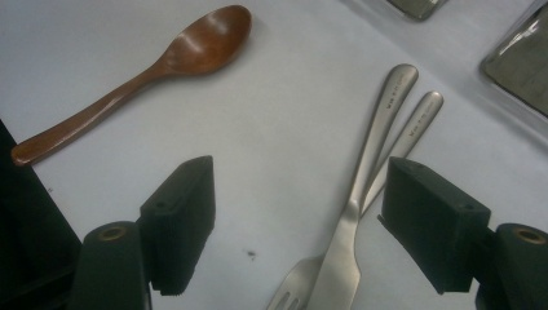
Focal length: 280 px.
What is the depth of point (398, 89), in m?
0.18
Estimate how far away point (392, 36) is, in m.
0.20
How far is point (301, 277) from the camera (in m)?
0.16
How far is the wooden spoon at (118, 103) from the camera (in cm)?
18.4
